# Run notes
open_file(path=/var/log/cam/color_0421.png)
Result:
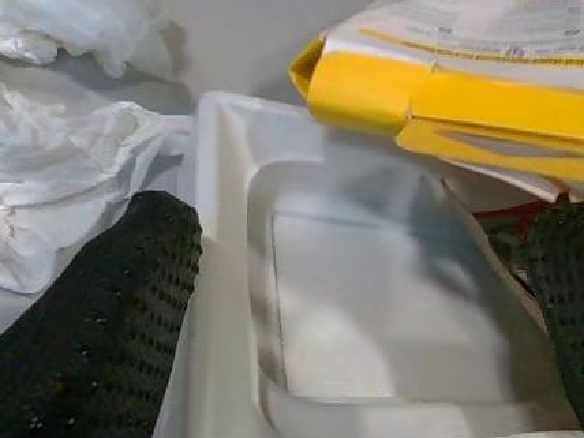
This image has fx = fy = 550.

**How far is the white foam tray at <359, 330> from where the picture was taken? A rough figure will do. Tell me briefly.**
6 inches from the camera.

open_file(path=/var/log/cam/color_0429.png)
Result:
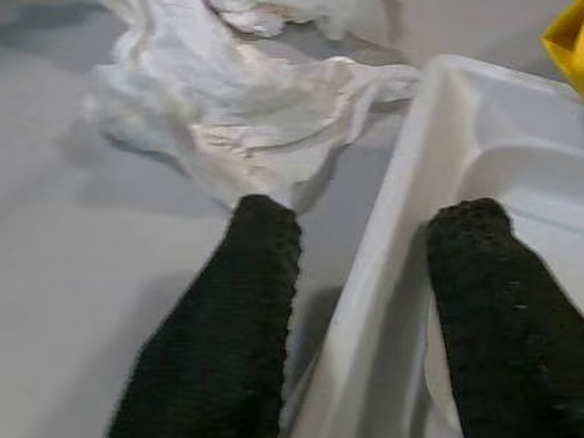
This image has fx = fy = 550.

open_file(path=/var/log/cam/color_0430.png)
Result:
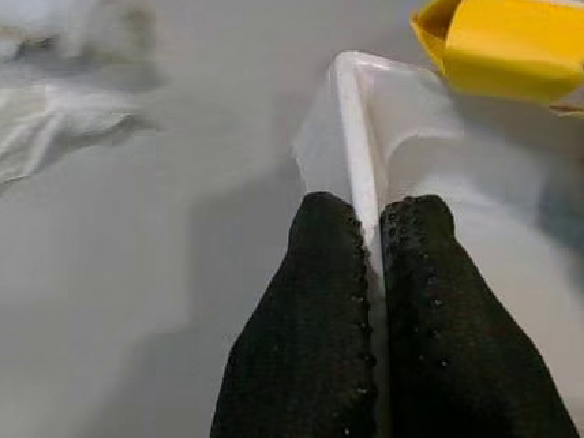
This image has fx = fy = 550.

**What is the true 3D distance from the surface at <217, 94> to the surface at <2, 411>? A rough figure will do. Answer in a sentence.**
The distance is about 4 inches.

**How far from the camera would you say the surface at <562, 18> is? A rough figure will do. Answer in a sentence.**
That's 4 inches.

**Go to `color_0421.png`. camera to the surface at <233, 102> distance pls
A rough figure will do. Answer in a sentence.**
I'd say 6 inches.

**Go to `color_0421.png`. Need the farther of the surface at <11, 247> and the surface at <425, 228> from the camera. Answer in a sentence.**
The surface at <425, 228> is further away.

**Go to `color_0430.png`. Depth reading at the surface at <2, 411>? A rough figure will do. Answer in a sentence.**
It's roughly 4 inches from the lens.

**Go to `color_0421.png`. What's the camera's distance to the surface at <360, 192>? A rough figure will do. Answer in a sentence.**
It's about 6 inches away.

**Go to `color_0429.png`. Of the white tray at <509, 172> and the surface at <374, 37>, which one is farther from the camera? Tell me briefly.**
The surface at <374, 37>, by depth.

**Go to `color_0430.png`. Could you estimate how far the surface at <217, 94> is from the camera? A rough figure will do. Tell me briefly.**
7 inches from the camera.

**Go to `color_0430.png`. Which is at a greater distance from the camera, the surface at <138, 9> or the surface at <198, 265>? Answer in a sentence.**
The surface at <138, 9> is deeper.

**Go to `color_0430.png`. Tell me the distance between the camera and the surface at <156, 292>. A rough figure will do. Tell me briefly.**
Around 5 inches.

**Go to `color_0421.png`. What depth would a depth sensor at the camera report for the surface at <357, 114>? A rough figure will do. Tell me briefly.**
About 5 inches.

